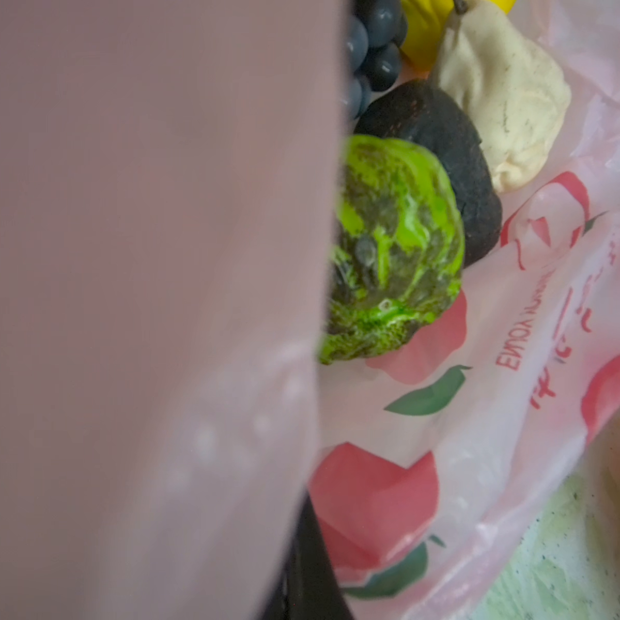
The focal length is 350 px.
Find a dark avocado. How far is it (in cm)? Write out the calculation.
Pixel: (417, 114)
Endpoints: (385, 94), (500, 231)
Size in pixels = √((500 - 385)² + (231 - 94)²) = 179 px
True size ≈ 6.8 cm
Distance from the camera = focal length · true size / size in pixels = 350 · 6.8 / 179 = 13.3 cm
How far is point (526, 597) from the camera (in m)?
0.166
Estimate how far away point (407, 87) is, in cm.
13.3
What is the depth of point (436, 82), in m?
0.145
